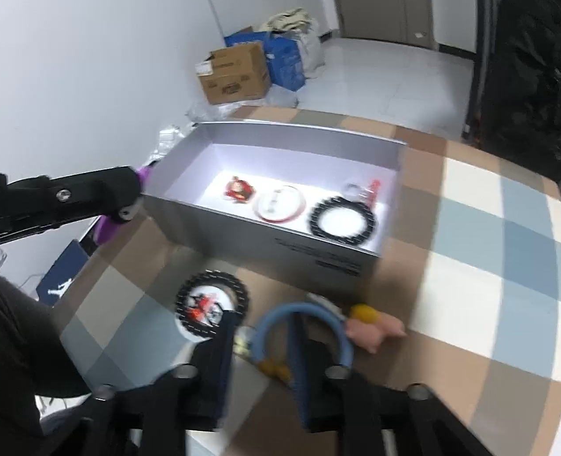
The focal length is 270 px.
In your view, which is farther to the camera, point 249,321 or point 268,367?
point 249,321

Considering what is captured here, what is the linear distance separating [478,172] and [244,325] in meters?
0.258

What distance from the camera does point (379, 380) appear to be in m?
0.130

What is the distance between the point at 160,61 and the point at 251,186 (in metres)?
1.017

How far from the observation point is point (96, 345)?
172 mm

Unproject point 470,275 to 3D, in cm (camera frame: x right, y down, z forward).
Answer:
(13.7, 3.1, 15.7)

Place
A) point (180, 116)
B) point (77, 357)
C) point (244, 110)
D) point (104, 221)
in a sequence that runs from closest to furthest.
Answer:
point (104, 221) < point (77, 357) < point (244, 110) < point (180, 116)

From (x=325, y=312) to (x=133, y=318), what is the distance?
0.149 m

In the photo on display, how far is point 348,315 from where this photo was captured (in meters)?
0.161

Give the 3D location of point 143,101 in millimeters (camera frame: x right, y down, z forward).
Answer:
(-529, -513, 890)

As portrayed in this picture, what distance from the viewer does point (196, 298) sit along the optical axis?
18.0 cm

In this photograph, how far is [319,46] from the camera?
4.369 ft

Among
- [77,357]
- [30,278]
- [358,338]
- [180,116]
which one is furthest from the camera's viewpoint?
[180,116]

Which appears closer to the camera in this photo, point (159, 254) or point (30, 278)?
point (159, 254)

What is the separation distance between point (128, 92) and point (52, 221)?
102.9cm

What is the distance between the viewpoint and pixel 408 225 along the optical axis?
0.642 feet

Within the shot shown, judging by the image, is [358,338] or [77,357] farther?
[77,357]

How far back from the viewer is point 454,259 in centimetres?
16.8

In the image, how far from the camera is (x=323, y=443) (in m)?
0.113

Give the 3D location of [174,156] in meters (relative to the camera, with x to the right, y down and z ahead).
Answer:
(-0.090, -0.063, 0.218)

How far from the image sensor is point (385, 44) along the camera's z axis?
1.771 meters

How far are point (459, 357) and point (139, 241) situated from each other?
28.0 cm

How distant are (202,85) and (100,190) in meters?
1.140
